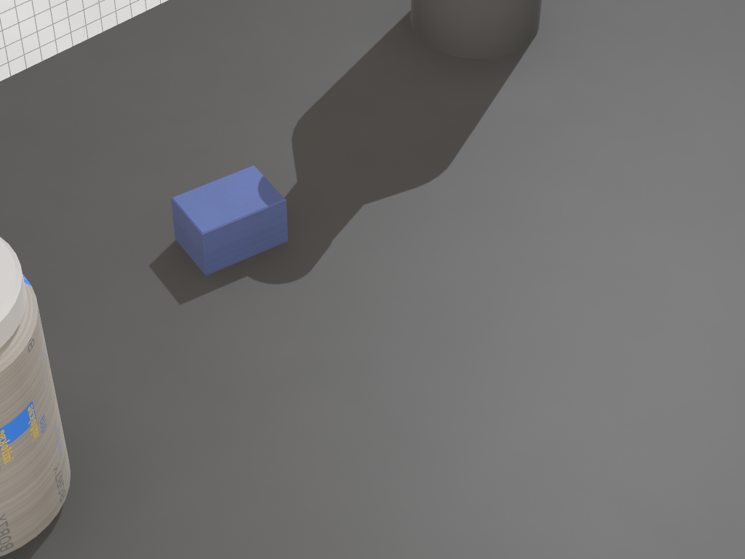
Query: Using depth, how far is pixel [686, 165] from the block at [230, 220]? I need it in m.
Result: 0.249m.
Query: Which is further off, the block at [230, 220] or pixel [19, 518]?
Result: The block at [230, 220].
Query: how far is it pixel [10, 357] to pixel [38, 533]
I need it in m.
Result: 0.099m.
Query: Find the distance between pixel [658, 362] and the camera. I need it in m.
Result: 0.708m.
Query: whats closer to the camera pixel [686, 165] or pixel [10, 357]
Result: Pixel [10, 357].
